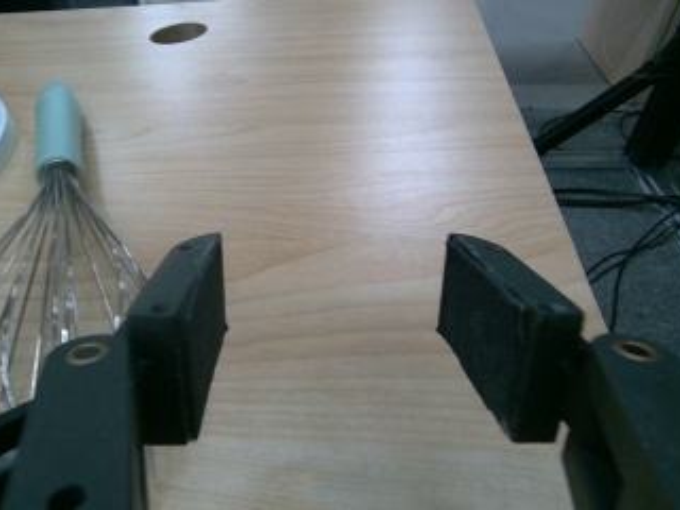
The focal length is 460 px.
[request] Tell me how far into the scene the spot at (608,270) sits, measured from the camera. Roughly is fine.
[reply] About 95 centimetres.
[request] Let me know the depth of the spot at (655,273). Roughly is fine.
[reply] About 94 centimetres.
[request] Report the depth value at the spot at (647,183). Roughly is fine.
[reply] About 107 centimetres.
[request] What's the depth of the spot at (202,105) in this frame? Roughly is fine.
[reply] About 29 centimetres.
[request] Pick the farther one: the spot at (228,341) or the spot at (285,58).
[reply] The spot at (285,58).
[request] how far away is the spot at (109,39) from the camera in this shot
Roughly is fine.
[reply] About 38 centimetres.
